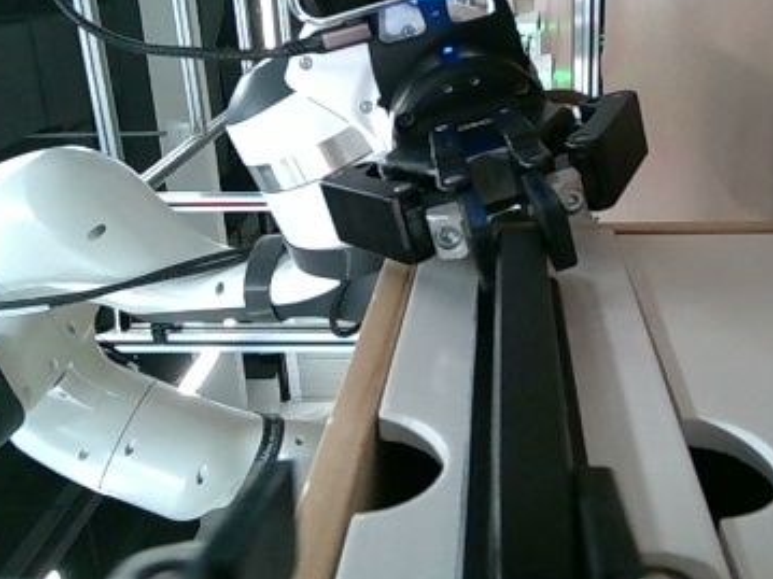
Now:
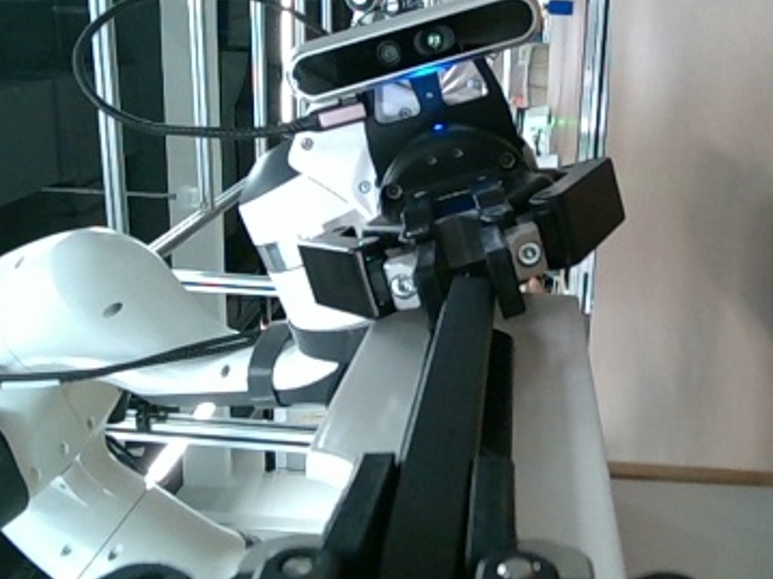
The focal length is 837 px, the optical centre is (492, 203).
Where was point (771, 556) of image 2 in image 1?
out of view
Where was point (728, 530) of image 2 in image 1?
out of view
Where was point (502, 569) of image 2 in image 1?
on the gripper
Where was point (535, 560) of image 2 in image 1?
on the gripper
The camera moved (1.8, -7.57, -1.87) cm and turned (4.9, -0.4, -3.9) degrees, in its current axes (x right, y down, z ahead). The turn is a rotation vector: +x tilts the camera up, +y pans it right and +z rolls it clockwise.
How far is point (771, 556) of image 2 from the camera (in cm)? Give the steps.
Match in image 1: out of view, so can't triangulate
Depth by eye ≈ 31.9 cm
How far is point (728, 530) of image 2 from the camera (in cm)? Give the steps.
Match in image 1: out of view, so can't triangulate
Depth by eye ≈ 33.5 cm
